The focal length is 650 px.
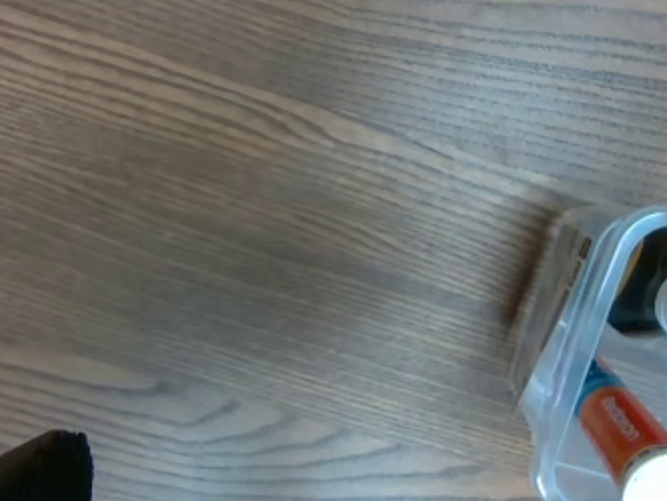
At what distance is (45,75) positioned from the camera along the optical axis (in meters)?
0.329

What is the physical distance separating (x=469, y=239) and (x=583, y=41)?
11.7 centimetres

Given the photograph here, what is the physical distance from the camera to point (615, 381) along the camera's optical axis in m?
0.286

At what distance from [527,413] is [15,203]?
0.891ft

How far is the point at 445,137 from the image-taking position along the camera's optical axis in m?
0.329

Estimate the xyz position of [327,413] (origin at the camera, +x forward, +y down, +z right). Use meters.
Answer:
(0.358, 0.089, -0.002)

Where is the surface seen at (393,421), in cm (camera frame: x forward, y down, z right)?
(35.8, 9.4, 3.4)

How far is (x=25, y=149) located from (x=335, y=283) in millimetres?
167

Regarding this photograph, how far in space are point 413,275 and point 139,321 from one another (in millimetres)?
145

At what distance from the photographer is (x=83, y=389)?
35.9 centimetres

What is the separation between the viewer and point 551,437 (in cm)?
25.9

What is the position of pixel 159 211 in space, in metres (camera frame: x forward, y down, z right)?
(0.340, -0.020, -0.087)

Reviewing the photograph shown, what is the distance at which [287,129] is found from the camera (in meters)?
0.330

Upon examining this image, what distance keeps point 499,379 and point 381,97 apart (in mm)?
165

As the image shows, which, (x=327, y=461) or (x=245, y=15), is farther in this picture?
(x=327, y=461)

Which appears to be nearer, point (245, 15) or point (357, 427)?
point (245, 15)

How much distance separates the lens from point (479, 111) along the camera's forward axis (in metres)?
0.326

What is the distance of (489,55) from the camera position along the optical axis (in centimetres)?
32.1

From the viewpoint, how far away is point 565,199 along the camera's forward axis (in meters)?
0.333

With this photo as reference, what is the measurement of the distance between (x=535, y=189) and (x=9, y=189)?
0.876ft

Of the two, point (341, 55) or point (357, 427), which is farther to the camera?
point (357, 427)
